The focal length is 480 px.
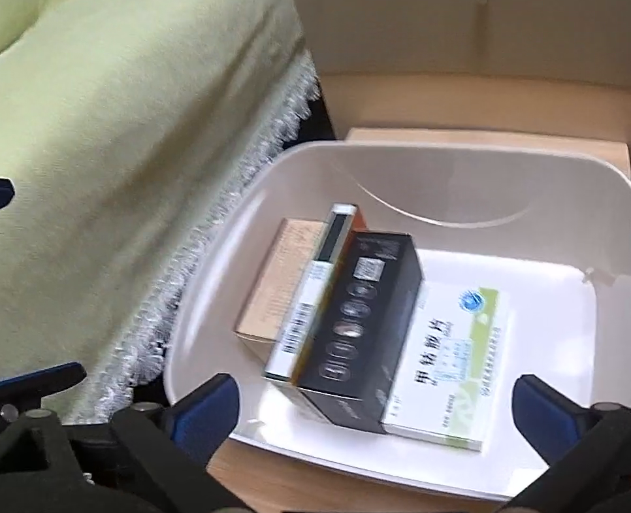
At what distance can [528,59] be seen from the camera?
407 millimetres

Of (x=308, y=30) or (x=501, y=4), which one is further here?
(x=308, y=30)

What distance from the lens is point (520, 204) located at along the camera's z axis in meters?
0.34

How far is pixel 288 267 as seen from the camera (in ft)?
1.19

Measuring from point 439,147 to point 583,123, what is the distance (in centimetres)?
21.1

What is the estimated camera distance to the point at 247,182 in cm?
65.6

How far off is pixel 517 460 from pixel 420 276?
154mm

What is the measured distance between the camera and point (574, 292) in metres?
0.35

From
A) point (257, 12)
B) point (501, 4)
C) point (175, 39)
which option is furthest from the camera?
point (257, 12)

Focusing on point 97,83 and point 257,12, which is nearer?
point 97,83

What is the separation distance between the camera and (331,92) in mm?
541

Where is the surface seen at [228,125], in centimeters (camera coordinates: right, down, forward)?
(-11.4, -16.9, 61.5)

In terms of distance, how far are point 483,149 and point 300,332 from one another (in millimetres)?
178

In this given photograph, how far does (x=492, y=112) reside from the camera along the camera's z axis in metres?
0.47

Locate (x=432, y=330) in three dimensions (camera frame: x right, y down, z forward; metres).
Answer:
(0.084, 0.054, 0.347)

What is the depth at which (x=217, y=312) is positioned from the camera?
13.30 inches

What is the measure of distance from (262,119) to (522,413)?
64.4 cm

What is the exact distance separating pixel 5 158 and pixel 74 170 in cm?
6.9

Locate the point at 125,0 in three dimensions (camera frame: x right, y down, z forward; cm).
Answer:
(-27.5, -35.2, 58.2)

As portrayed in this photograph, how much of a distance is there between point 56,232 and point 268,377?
0.24m

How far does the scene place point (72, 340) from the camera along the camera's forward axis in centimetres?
41.3

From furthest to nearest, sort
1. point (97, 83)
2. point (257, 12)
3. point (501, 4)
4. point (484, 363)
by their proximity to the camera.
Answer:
point (257, 12) → point (97, 83) → point (501, 4) → point (484, 363)

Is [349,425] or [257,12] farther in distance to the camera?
[257,12]
